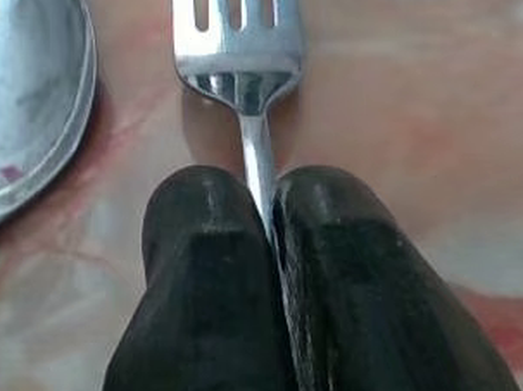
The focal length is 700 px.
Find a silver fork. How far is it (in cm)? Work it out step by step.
Position in the image: (247, 66)
Edges: (173, 41), (302, 41)
Span in pixels = 302 - 173 = 129 px
True span: about 2.5 cm
Depth = focal length * true span / span in pixels = 700 * 2.5 / 129 = 13.6 cm
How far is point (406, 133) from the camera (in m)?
0.12
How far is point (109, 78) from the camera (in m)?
0.13
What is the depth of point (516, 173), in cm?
11.2
